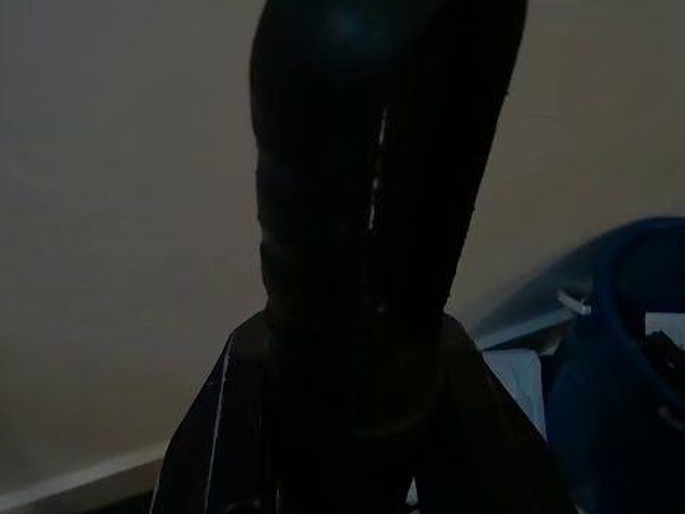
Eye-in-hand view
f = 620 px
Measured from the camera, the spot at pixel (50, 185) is 31.2 centimetres away.
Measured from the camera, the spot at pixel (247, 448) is 6.6 centimetres away.
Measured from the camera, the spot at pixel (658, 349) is 70.6 centimetres away.
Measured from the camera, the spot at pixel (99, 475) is 58.3 centimetres away.
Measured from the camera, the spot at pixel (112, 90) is 28.6 centimetres away.
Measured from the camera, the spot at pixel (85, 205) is 33.1 centimetres away.
